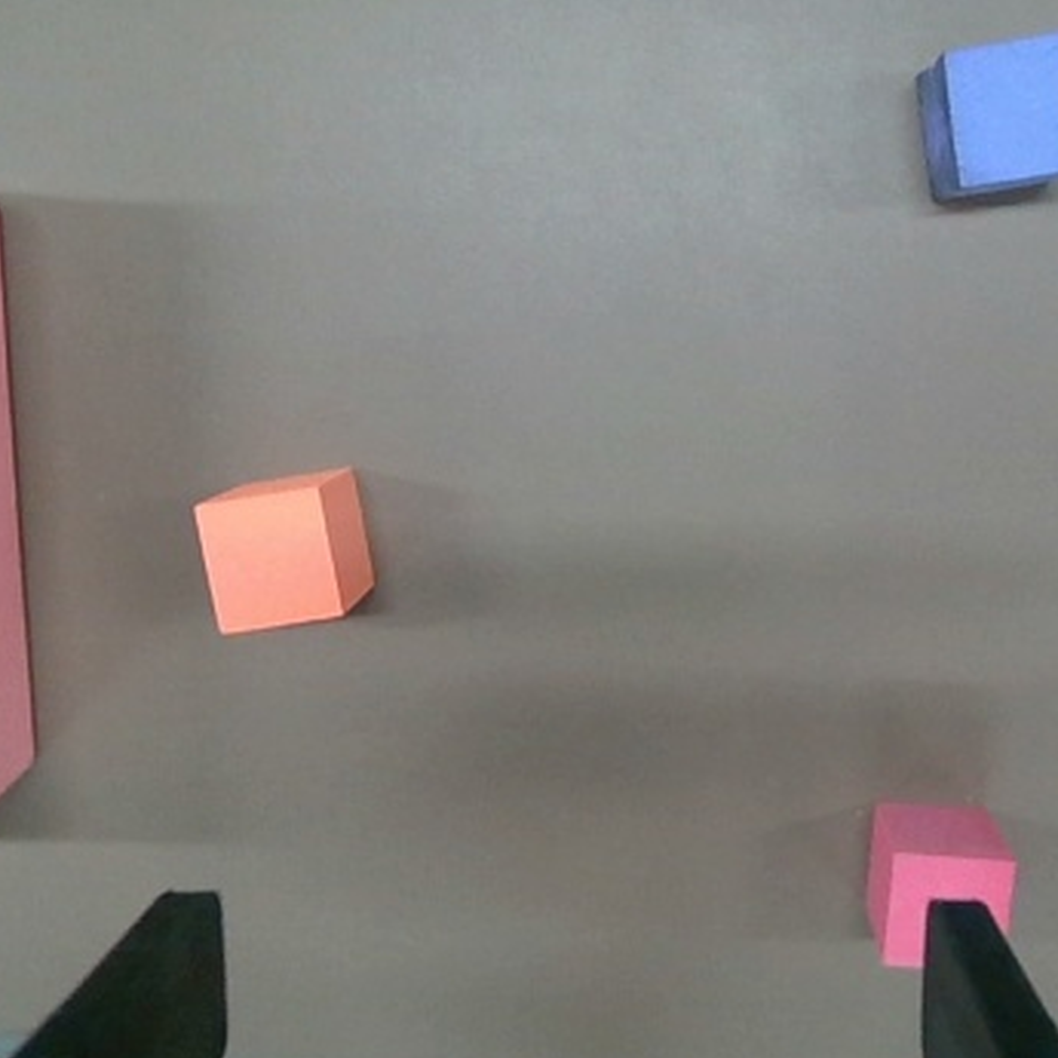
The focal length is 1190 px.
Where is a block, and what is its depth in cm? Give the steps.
Pixel: (286, 553)
Edges: (207, 566), (367, 537)
Span in the image = sqrt((367 - 207)**2 + (566 - 537)**2) = 163 px
Actual span ~ 7.7 cm
Distance from the camera = focal length * actual span / span in the image = 1190 * 7.7 / 163 = 56.2 cm
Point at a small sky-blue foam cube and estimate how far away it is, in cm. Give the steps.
Pixel: (1001, 108)
Edges: (993, 42), (1018, 187)
Span in the image = sqrt((1018 - 993)**2 + (187 - 42)**2) = 147 px
Actual span ~ 6.2 cm
Distance from the camera = focal length * actual span / span in the image = 1190 * 6.2 / 147 = 50.2 cm
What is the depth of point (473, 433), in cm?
59.8
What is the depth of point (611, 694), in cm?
61.7
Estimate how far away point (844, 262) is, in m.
0.579
